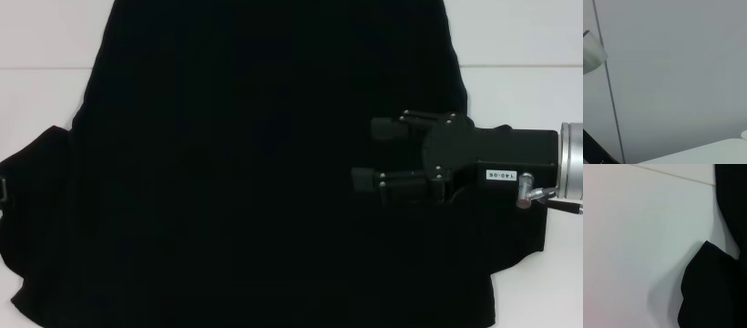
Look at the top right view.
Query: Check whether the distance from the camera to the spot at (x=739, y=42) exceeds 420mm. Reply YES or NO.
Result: YES
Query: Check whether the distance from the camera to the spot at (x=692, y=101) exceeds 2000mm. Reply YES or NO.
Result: NO
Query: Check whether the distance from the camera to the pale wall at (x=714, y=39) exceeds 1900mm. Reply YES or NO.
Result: NO
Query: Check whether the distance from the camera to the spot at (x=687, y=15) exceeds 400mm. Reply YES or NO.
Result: YES
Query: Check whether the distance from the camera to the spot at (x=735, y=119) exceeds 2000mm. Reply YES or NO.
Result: NO
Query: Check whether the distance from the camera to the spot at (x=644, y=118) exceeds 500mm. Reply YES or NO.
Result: YES
